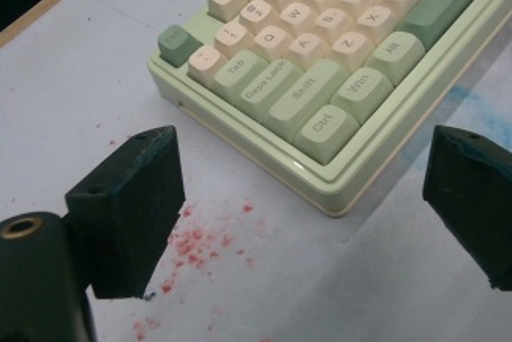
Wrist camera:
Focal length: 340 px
Counting pixel rows from the top of the image, which of the green key at [177, 43] or the Ctrl key at [331, 127] has the higher row index?
A. the Ctrl key B. the green key
-> A.
Would pushing the green key at [177, 43] to the right, as seen from the camera, move it toward the Ctrl key at [331, 127]?
A. no B. yes
-> B.
Is the green key at [177, 43]'s pixel column index in the image lower than the Ctrl key at [331, 127]'s?
A. yes B. no
-> A.
